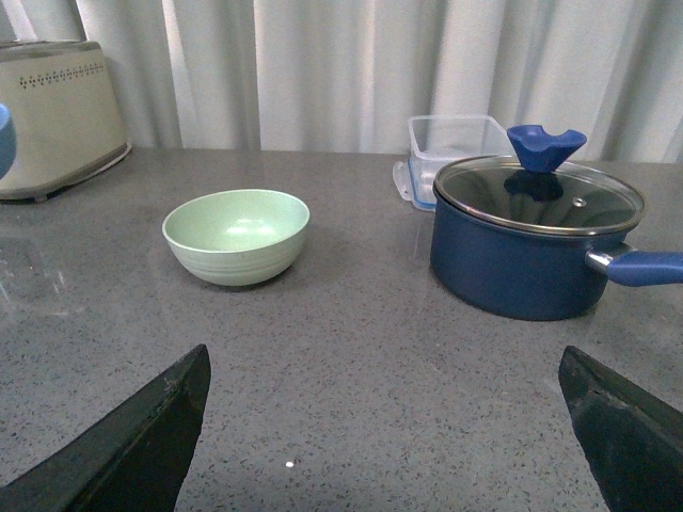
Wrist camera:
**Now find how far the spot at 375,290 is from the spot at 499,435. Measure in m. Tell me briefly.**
The distance is about 0.169 m.

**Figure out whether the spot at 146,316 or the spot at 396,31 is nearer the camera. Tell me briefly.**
Going with the spot at 146,316.

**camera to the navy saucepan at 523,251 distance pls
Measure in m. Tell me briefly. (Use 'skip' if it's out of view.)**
0.317 m.

